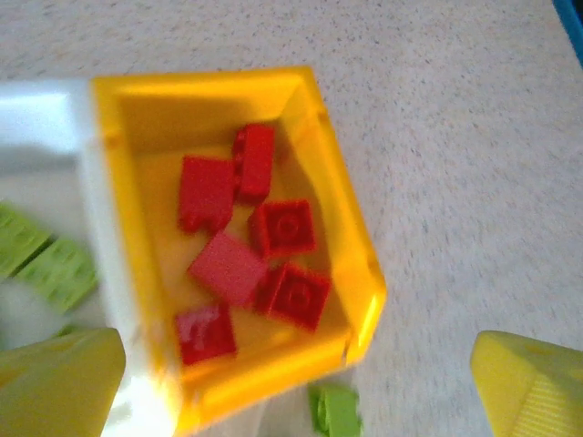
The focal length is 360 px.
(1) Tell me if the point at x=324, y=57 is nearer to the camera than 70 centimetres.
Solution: Yes
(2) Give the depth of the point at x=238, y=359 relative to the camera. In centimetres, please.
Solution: 20.3 centimetres
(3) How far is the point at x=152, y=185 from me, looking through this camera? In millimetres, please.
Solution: 236 millimetres
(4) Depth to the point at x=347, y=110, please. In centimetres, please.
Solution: 30.8 centimetres
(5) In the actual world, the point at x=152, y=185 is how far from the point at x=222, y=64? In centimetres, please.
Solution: 11.6 centimetres
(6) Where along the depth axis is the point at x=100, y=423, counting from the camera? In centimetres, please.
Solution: 8.5 centimetres
